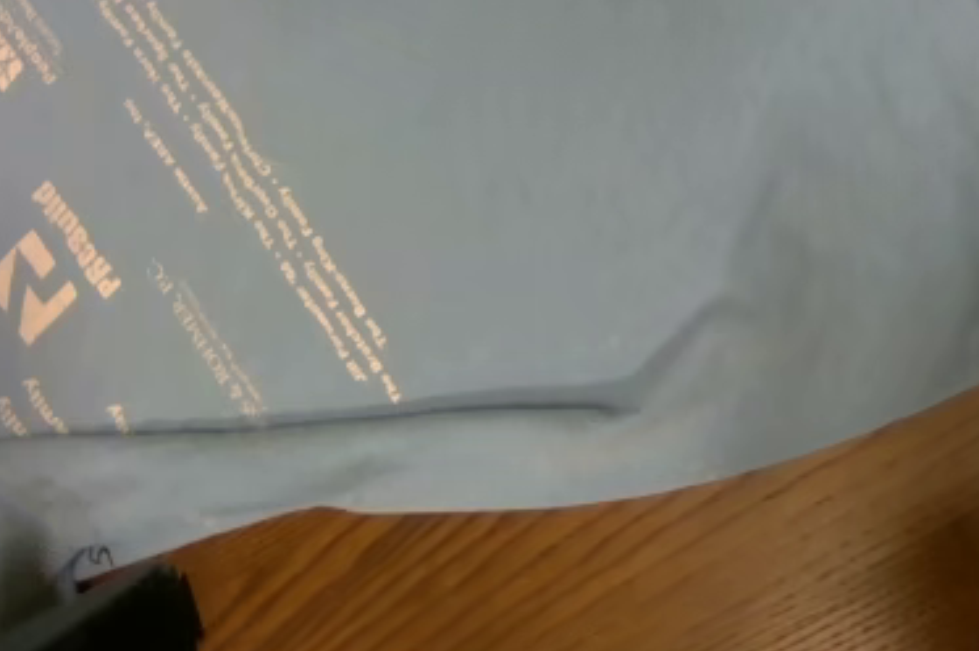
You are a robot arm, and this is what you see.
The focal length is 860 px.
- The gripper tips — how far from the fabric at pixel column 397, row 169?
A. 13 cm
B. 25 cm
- B
